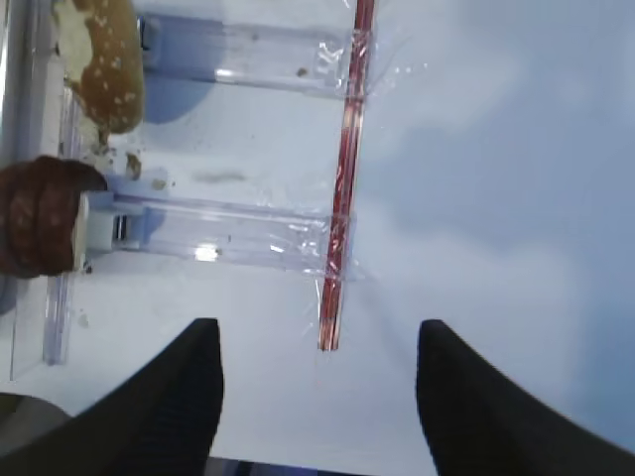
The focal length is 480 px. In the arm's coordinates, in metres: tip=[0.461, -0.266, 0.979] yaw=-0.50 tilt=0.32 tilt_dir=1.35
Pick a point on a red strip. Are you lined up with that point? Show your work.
Red strip: at (353, 106)
Where the gripper would land: (343, 258)
Gap right in the image ≈ 0.006 m
Gap up in the image ≈ 0.090 m
Image right, in the arm's axes = (cos(yaw), sin(yaw)) = (cos(-0.50), sin(-0.50)) = (0.878, -0.479)
Image up, in the arm's axes = (-sin(yaw), cos(yaw)) = (0.479, 0.878)
Move = gap right × image right + gap up × image up = 0.006 × (0.878, -0.479) + 0.090 × (0.479, 0.878) = (0.048, 0.076) m
Target = tip + move = (0.461, -0.266) + (0.048, 0.076) = (0.509, -0.190) m
Distance to move = √(0.048² + 0.076²) = 0.090 m
Lined up (within 0.02 m)? 0.090 ≥ 0.02, so no
